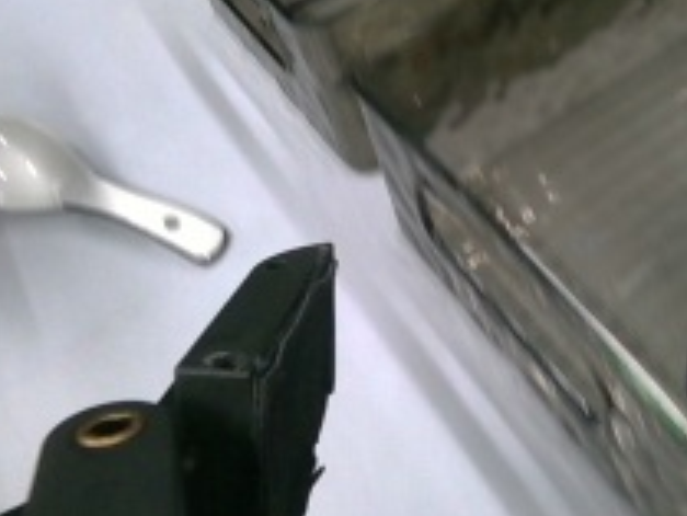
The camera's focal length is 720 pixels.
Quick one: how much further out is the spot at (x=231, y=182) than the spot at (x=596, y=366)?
0.150 m
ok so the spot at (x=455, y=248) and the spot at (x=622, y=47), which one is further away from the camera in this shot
the spot at (x=622, y=47)
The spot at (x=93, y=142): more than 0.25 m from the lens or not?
yes
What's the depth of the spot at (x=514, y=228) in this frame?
0.256 m
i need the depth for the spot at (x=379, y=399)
0.235 m
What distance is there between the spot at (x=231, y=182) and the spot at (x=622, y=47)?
0.169 m
